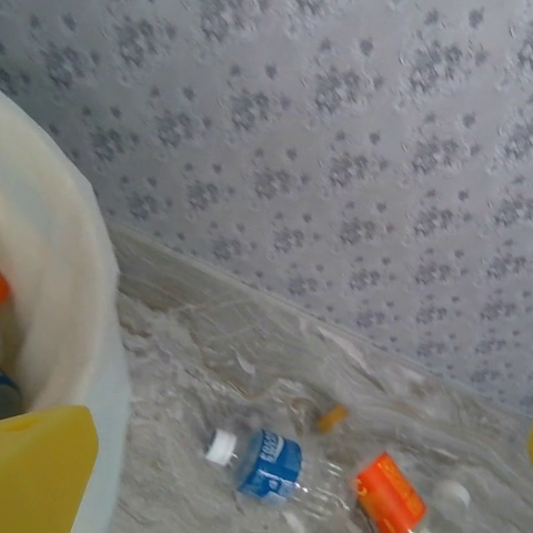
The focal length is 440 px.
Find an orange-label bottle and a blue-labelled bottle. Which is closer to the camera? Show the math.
Orange-label bottle: pixel (394, 505), depth ≈ 46.8 cm
Blue-labelled bottle: pixel (279, 471), depth ≈ 41.8 cm
Comparison: 41.8 < 46.8
Closer to the camera: blue-labelled bottle
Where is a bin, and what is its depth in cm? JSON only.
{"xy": [22, 213], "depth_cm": 22.4}
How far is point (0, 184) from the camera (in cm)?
22.5
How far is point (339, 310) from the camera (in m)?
0.64
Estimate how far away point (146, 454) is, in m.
0.42
